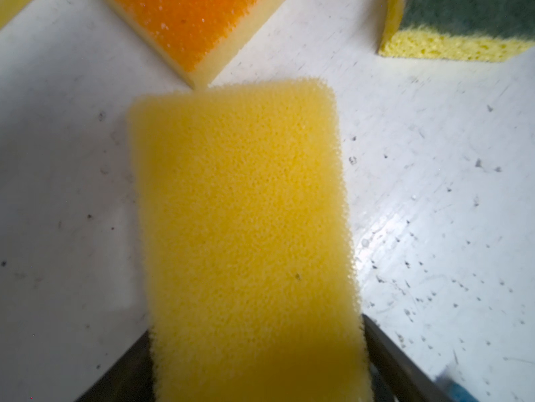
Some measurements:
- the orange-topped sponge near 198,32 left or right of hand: left
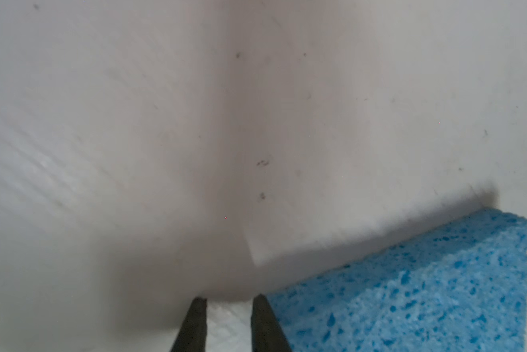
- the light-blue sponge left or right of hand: right
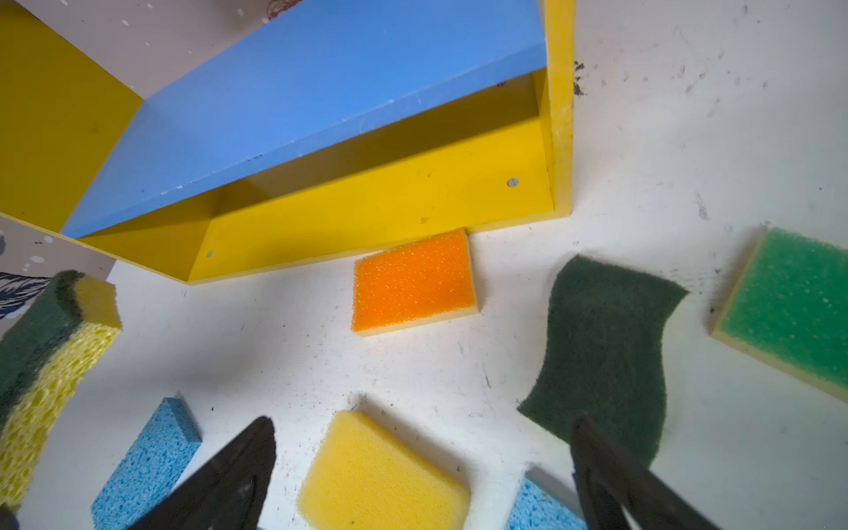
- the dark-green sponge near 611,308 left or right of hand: right
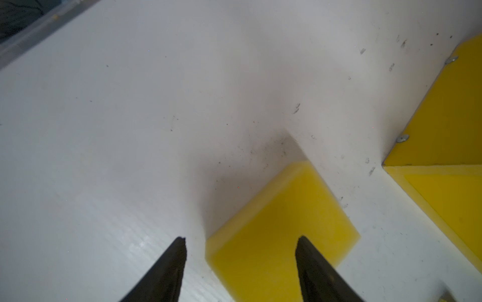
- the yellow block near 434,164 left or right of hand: right
